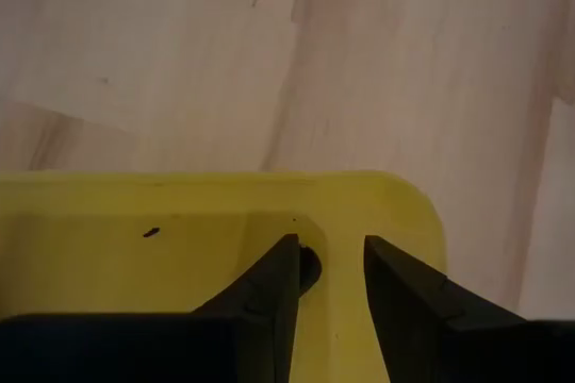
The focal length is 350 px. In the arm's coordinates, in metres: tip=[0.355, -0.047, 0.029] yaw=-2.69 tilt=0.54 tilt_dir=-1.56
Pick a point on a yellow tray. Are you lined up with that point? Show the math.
Yellow tray: at (125, 230)
Where the gripper would land: (310, 251)
Error right in the picture ≈ -0.073 m
Error up in the picture ≈ 0.009 m
Picture right, in the arm's axes = (cos(yaw), sin(yaw)) = (cos(-2.69), sin(-2.69)) = (-0.900, -0.436)
Picture up, in the arm's axes = (-sin(yaw), cos(yaw)) = (0.436, -0.900)
Move = error right × picture right + error up × picture up = -0.073 × (-0.900, -0.436) + 0.009 × (0.436, -0.900) = (0.070, 0.024) m
Goal = tip + move = (0.355, -0.047) + (0.070, 0.024) = (0.425, -0.023) m
Length of the move = √(0.070² + 0.024²) = 0.074 m
Lined up (within 0.02 m)? 0.074 ≥ 0.02, so no
